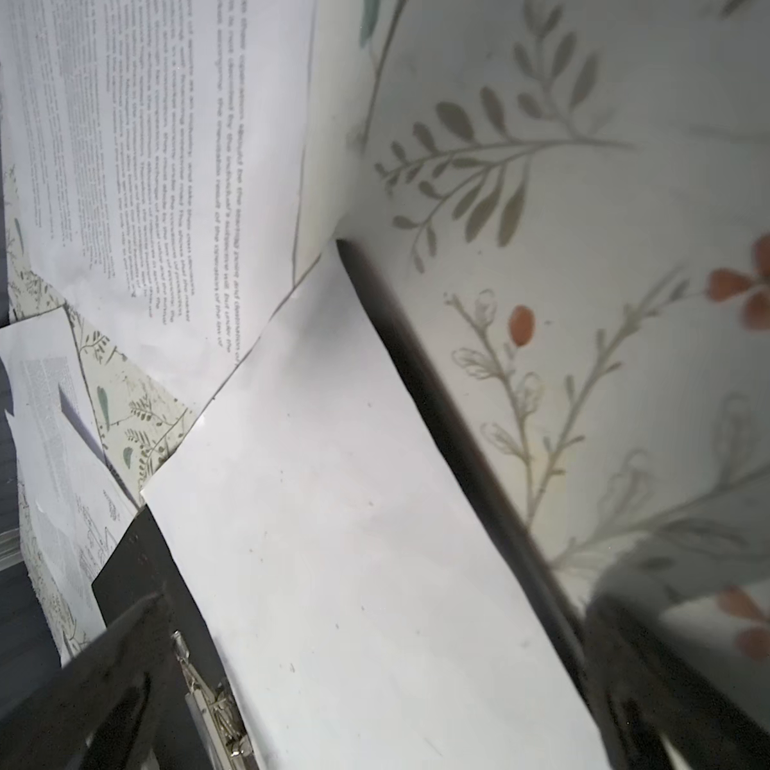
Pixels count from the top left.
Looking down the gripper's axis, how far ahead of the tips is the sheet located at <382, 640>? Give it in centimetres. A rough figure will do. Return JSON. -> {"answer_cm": 3}
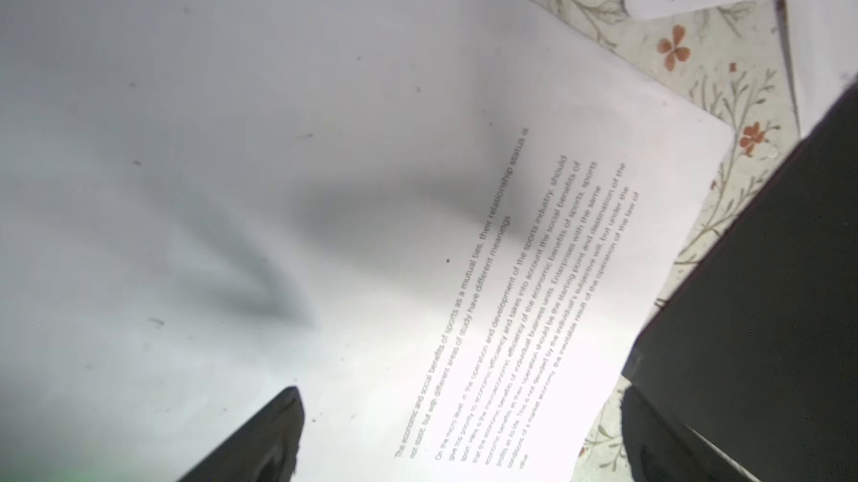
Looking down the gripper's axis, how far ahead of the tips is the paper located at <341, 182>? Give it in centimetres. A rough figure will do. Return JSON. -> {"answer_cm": 4}
